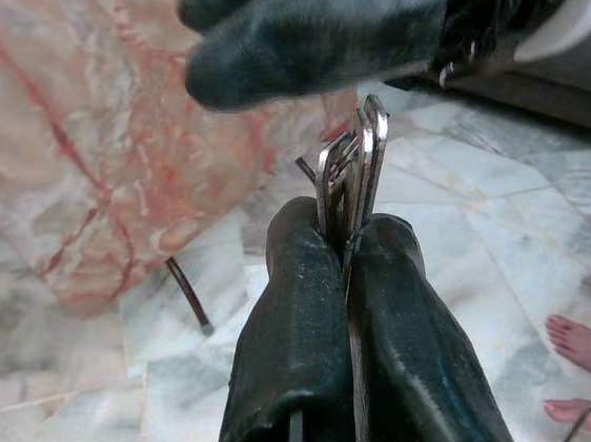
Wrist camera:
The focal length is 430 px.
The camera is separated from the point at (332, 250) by 81 millimetres.
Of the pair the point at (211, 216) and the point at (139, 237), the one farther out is the point at (211, 216).
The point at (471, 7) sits 113 millimetres from the camera.
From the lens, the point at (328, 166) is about 93 millimetres away.
